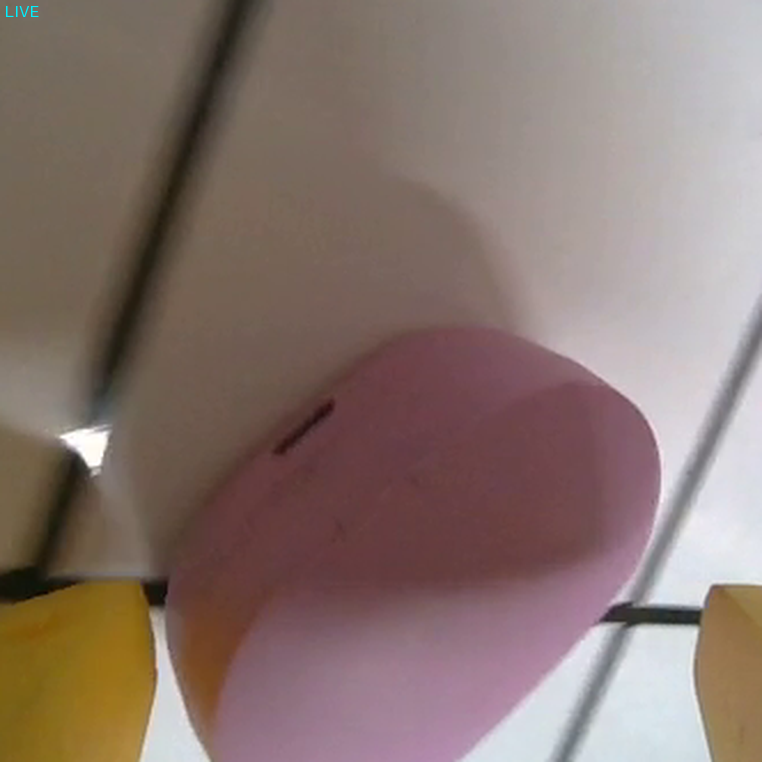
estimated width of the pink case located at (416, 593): 0.053 metres
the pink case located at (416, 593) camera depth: 0.088 metres
